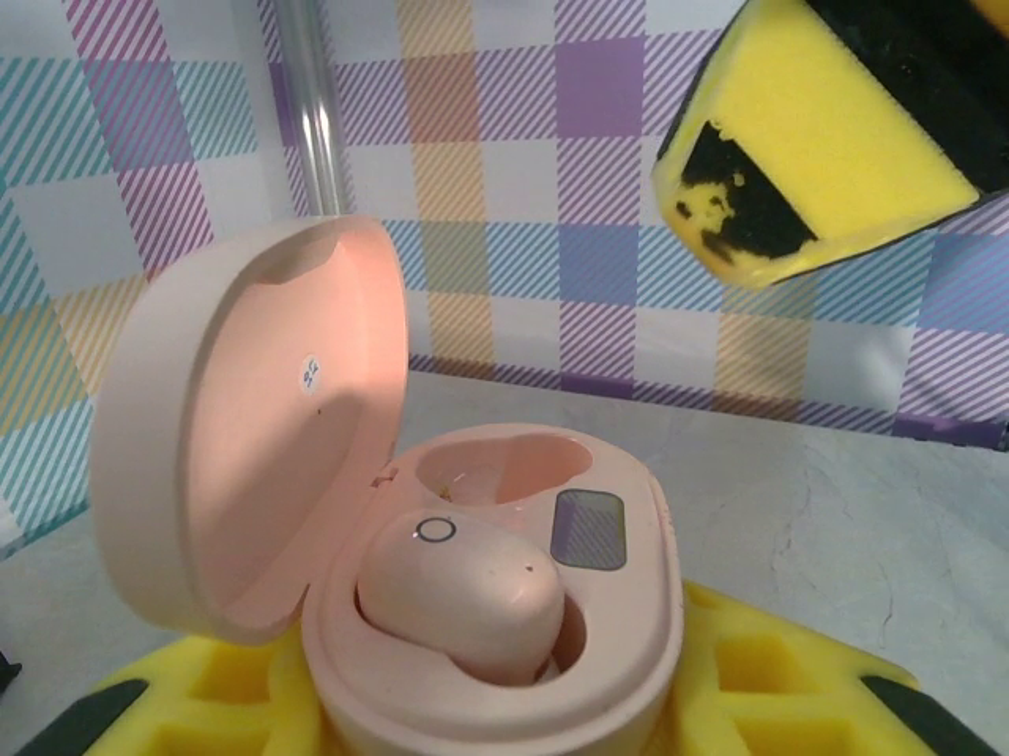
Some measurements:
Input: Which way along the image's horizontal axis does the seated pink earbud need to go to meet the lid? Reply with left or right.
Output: left
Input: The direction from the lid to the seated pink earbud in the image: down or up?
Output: down
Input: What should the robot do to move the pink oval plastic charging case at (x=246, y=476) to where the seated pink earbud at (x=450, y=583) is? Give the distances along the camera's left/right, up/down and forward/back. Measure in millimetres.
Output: right by 21, down by 9, back by 5
